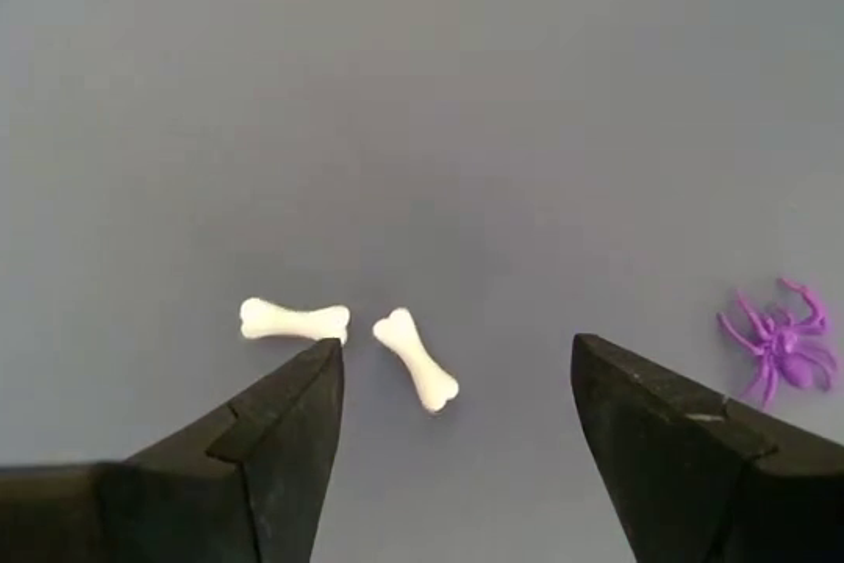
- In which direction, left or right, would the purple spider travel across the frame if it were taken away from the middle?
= right
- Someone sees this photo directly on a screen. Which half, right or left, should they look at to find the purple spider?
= right
